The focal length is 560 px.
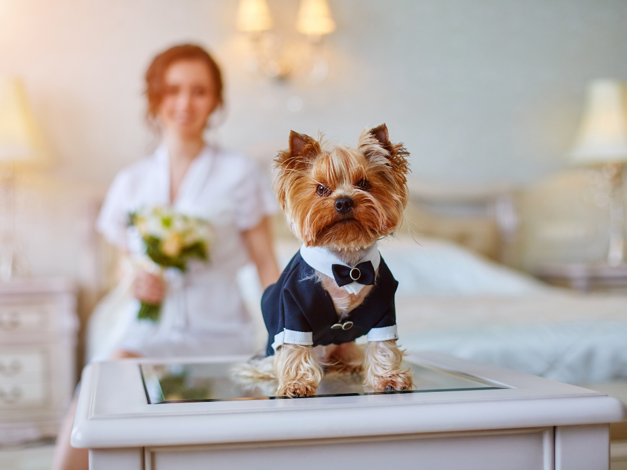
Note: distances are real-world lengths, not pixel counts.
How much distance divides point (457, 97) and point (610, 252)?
1.55m

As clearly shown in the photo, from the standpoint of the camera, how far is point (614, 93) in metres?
3.62

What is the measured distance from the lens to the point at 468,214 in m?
3.77

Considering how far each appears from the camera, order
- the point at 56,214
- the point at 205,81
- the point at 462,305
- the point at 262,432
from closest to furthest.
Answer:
the point at 262,432 → the point at 205,81 → the point at 462,305 → the point at 56,214

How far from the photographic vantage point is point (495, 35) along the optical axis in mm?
3886

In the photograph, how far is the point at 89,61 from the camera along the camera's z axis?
3.33 m

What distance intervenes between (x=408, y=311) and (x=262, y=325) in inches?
23.3

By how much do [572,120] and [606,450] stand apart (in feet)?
12.4

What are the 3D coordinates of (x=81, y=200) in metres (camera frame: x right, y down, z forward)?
(-1.33, -0.20, 3.27)

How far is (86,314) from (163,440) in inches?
107

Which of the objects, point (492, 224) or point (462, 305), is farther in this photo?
point (492, 224)

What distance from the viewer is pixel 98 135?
10.9 ft

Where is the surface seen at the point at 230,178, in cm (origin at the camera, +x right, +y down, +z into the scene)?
(-26, -18, 178)

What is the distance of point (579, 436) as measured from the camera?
0.68 m

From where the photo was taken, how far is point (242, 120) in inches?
138

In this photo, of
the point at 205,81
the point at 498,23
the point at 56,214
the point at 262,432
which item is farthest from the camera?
the point at 498,23

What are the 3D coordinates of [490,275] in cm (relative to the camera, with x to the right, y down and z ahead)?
(94, 21, 295)

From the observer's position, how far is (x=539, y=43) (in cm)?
394

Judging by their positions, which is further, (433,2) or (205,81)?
(433,2)

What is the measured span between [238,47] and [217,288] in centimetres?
219

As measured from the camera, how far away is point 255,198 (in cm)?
179

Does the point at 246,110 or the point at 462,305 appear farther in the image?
the point at 246,110

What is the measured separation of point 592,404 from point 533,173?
11.7 ft
